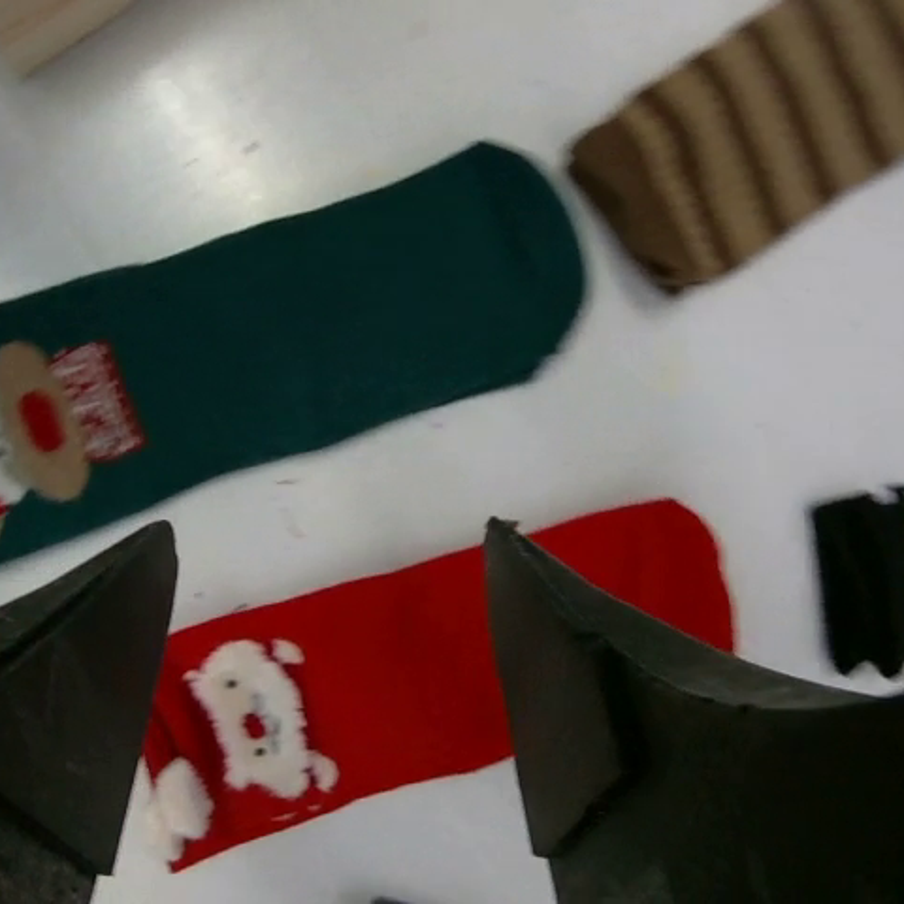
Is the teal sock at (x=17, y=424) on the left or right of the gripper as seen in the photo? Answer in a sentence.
With the gripper as reference, the teal sock sits to the left.
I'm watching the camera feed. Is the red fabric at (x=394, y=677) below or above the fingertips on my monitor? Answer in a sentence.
In the picture, the red fabric at (x=394, y=677) is below the fingertips.
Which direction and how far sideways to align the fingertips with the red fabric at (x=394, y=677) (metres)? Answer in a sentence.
Compared with the fingertips, the red fabric at (x=394, y=677) sits off to the side by 0.021m to the right.
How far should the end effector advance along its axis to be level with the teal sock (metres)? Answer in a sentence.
The forward distance from the fingertips along the gripper's pointing direction to the teal sock is 0.089m.
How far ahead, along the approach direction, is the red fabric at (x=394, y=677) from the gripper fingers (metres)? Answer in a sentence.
The red fabric at (x=394, y=677) lies ahead of the gripper tips, along the gripper axis, by 0.033m.
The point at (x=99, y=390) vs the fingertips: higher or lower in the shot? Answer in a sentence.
The point at (x=99, y=390) is higher in the shot.
